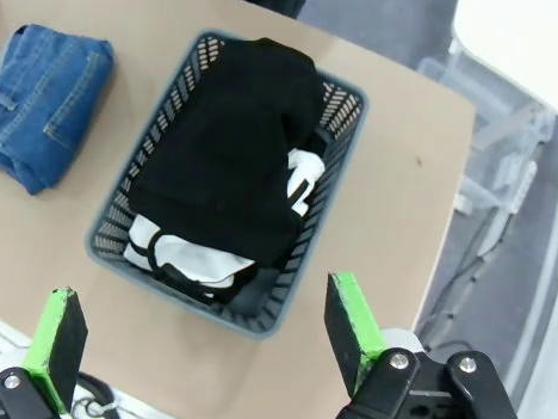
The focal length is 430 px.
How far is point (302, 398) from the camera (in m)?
0.514
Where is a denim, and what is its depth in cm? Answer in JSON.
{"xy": [31, 116], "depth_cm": 53.5}
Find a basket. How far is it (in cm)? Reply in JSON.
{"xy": [345, 114], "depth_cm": 52.9}
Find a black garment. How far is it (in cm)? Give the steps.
Location: (212, 183)
Edges: (200, 244), (282, 45)
Size in pixels = √((282 - 200)² + (244 - 45)²) = 215 px
Real size ≈ 21.8 cm
Distance = focal length · real size / size in pixels = 430 · 21.8 / 215 = 43.6 cm
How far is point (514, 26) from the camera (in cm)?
66.8
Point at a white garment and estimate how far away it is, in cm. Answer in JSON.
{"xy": [212, 266], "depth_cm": 43.9}
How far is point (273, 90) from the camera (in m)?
0.403
